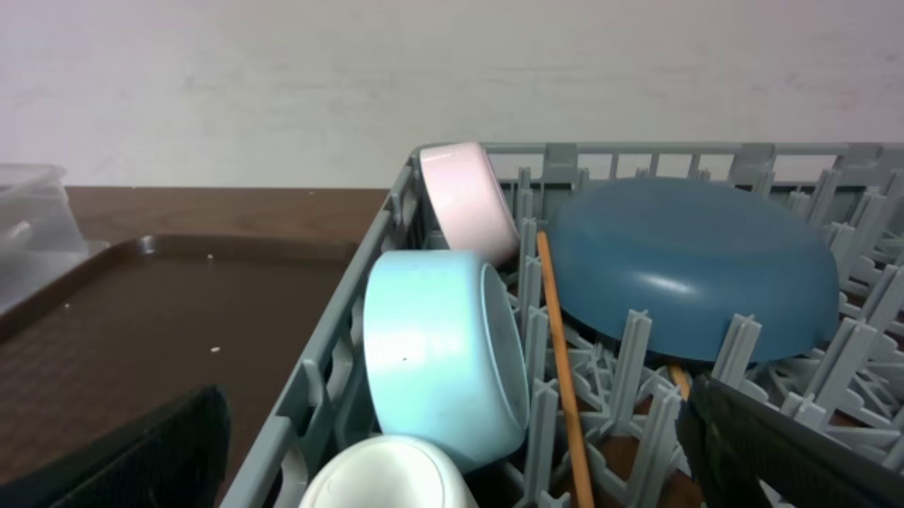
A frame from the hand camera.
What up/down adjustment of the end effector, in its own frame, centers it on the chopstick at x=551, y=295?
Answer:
Down 79 mm
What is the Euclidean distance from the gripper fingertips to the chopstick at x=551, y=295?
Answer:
Around 216 mm
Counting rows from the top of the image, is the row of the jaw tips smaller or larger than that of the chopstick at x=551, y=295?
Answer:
Larger
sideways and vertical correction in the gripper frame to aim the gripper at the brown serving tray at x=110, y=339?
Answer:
Left 279 mm / down 150 mm
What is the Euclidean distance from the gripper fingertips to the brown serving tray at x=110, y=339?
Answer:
Around 396 mm
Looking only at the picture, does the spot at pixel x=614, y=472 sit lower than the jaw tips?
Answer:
Yes
